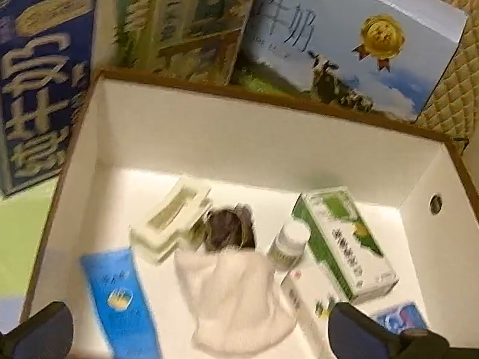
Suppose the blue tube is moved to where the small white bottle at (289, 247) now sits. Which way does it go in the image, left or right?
right
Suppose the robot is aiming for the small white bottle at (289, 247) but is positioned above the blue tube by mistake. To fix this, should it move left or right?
right
